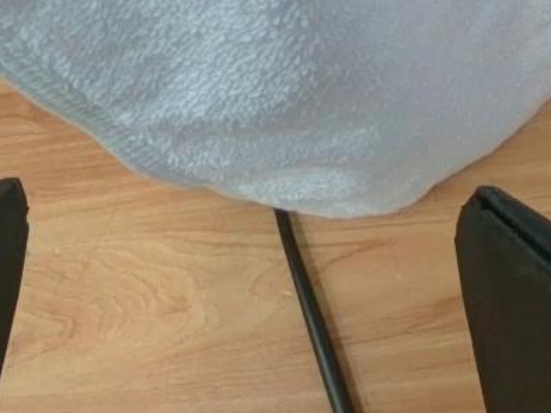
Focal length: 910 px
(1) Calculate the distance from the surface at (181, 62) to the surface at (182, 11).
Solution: 1.4 centimeters.
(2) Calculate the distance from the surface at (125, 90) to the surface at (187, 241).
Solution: 21.1 centimeters.
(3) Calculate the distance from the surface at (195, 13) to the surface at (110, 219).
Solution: 24.2 centimeters.
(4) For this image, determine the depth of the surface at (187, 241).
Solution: 36.9 centimeters.
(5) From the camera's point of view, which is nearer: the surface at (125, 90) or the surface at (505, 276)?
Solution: The surface at (505, 276).
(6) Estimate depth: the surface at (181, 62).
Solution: 16.0 centimeters.
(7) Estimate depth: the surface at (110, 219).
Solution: 38.1 centimeters.
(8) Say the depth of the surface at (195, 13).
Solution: 14.9 centimeters.
